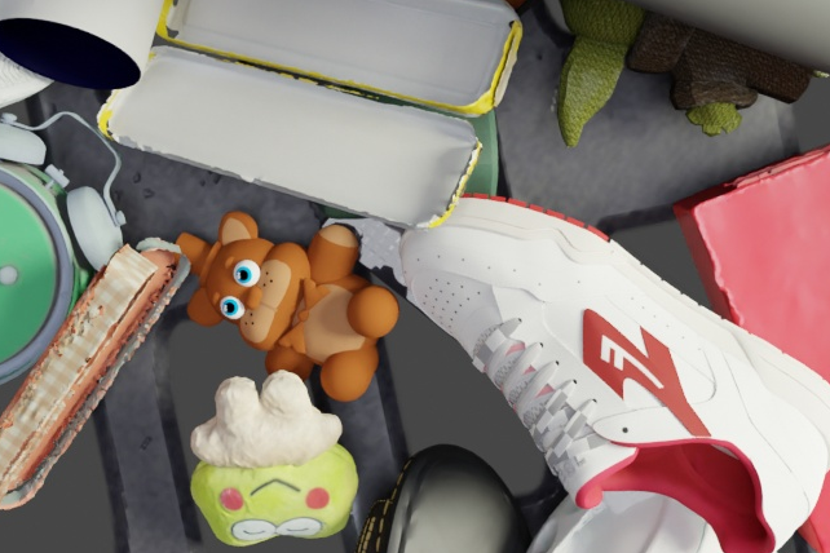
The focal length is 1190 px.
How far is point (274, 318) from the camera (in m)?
0.609
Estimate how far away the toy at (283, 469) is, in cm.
63.8
